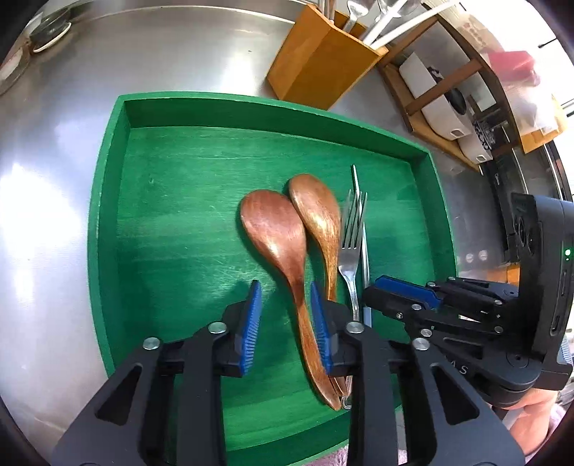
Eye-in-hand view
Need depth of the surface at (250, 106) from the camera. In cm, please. 13 cm
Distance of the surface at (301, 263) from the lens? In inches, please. 5 in
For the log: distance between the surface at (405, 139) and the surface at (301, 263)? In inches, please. 7 in
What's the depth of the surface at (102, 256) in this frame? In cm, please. 8 cm
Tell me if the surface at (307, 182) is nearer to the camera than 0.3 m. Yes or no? yes
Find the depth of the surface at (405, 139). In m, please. 0.20 m
